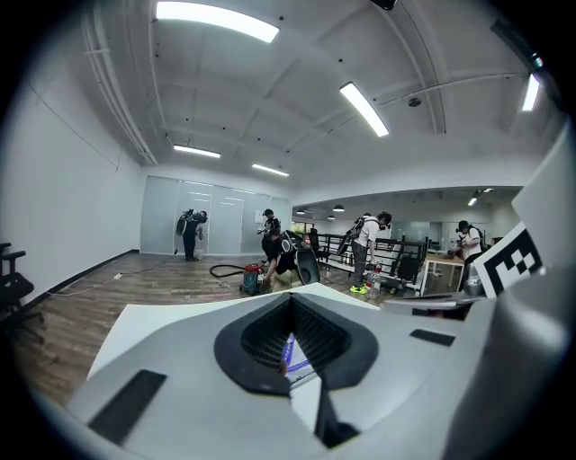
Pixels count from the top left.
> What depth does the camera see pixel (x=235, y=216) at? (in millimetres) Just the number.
4307
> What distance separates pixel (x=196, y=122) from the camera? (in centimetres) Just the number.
255.7
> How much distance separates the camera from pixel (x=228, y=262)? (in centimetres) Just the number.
338.4
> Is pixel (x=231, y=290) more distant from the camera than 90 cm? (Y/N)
Y.
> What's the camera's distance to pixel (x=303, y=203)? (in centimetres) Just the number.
494.3
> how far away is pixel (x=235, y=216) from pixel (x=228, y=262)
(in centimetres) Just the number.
160.1
